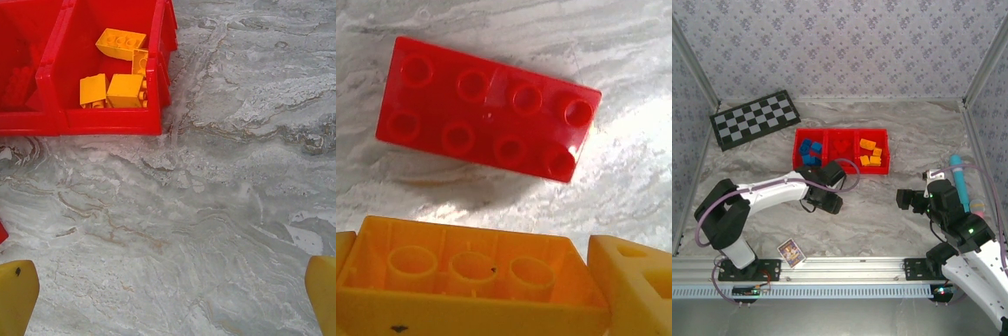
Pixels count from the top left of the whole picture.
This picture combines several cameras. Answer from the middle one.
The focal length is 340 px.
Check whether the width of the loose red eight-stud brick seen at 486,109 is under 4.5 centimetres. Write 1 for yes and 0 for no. 1
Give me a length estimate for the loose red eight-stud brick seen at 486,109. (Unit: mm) 62 millimetres
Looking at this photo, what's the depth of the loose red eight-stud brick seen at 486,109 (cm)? 10.1 centimetres
